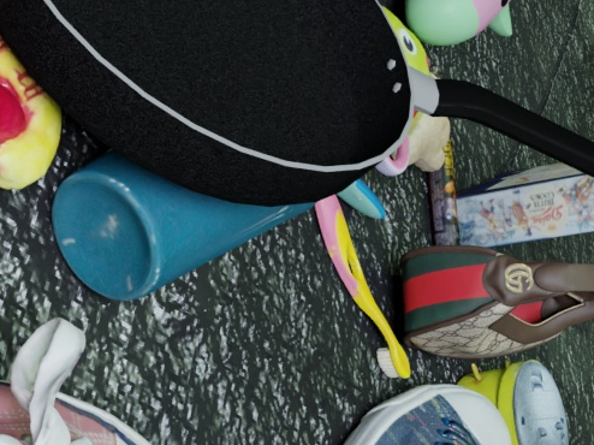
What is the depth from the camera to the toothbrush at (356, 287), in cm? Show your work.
Opposite edges: (322, 199), (400, 378)
Actual span parallel to the image plane: about 11.6 cm
Span in the image = sqrt((400 - 322)^2 + (378 - 199)^2) = 195 px
Focal length: about 1100 px
Distance = focal length * actual span / span in the image = 1100 * 11.6 / 195 = 65.4 cm
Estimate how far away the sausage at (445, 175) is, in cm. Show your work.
Opposite edges: (444, 120), (453, 245)
Actual span parallel to the image plane: about 8.8 cm
Span in the image = sqrt((453 - 444)^2 + (245 - 120)^2) = 125 px
Distance = focal length * actual span / span in the image = 1100 * 8.8 / 125 = 77.4 cm
